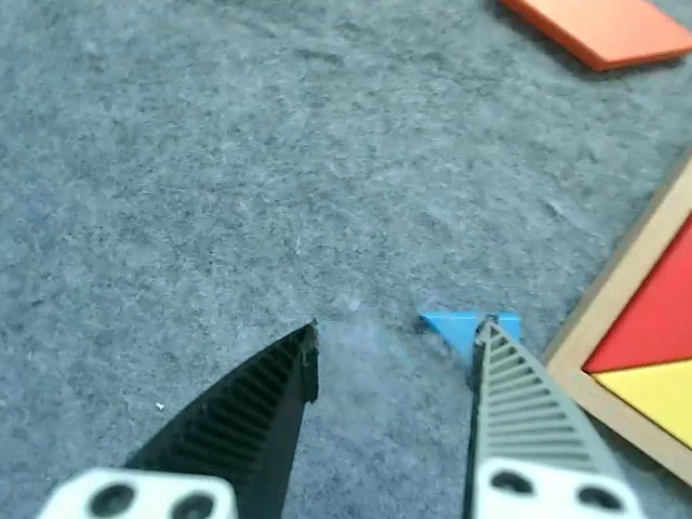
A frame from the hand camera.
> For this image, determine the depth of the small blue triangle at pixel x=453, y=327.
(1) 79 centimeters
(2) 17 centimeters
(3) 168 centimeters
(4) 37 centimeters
(2)
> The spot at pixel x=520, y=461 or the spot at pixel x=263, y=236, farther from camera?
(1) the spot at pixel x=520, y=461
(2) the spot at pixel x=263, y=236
(2)
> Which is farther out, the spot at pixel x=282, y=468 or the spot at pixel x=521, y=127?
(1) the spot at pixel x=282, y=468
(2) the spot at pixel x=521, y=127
(2)
